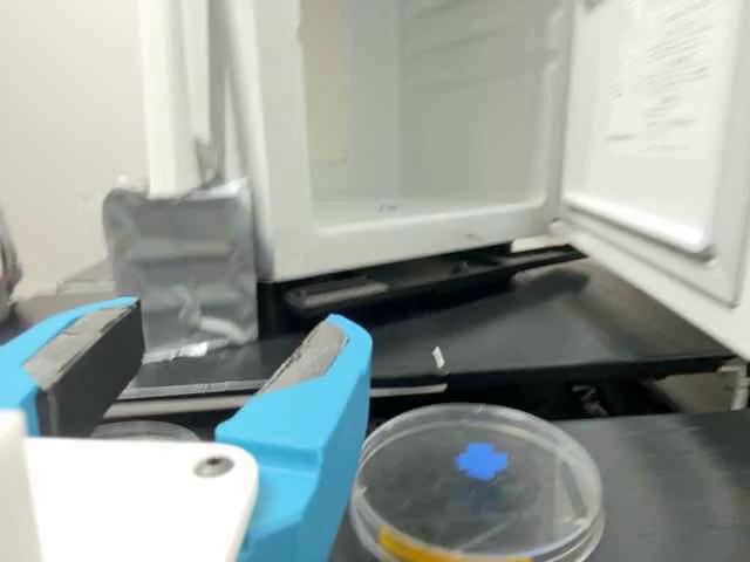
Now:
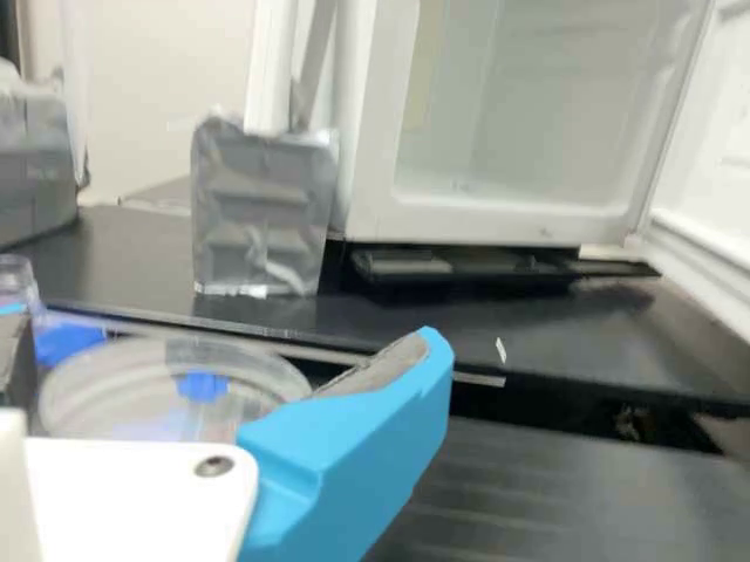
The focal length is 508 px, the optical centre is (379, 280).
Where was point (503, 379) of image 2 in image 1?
[445, 385]
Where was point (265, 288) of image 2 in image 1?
[205, 345]
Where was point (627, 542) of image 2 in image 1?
[557, 517]
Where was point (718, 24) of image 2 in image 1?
[586, 12]
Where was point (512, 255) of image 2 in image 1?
[447, 263]
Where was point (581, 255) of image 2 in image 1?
[514, 250]
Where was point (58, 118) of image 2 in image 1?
out of view
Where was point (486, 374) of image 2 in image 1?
[430, 383]
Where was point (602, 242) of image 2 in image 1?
[530, 234]
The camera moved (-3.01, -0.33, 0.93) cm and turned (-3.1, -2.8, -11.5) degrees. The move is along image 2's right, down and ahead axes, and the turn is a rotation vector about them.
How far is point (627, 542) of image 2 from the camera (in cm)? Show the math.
In image 1: (557, 517)
Lens distortion: small
With the camera's turn undone = (557, 517) rotated by (3.1, 2.8, 11.5) degrees = (532, 520)
Parallax in x = 532 − 627 = -95 px
Pixels from centre = 532 − 379 = 153 px
Depth = (focal length × move right − pixels from centre × move ahead) / parallax = (508 × (-3.01) − 153 × 0.93) / (-95) = (-1529.08 − 142.29) / (-95) = -1671.37 / (-95) = 17.6 cm
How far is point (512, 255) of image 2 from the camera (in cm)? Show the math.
In image 1: (447, 263)
Lens distortion: small
With the camera's turn undone = (447, 263) rotated by (3.1, 2.8, 11.5) degrees = (477, 252)
Parallax in x = 477 − 512 = -35 px
Pixels from centre = 477 − 379 = 98 px
Depth = (focal length × move right − pixels from centre × move ahead) / parallax = (508 × (-3.01) − 98 × 0.93) / (-35) = (-1529.08 − 91.14) / (-35) = -1620.22 / (-35) = 46.3 cm
